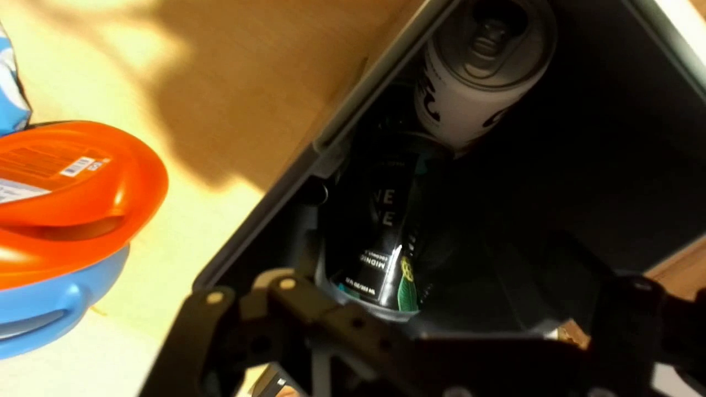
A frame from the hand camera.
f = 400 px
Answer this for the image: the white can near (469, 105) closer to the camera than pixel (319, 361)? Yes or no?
No.
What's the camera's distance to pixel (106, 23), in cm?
About 48.0 cm.
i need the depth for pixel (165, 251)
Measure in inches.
About 24.9 in.
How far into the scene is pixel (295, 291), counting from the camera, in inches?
About 4.4 in.
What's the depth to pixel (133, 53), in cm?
About 49.4 cm.
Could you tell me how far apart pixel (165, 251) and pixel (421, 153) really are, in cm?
About 52.2 cm.
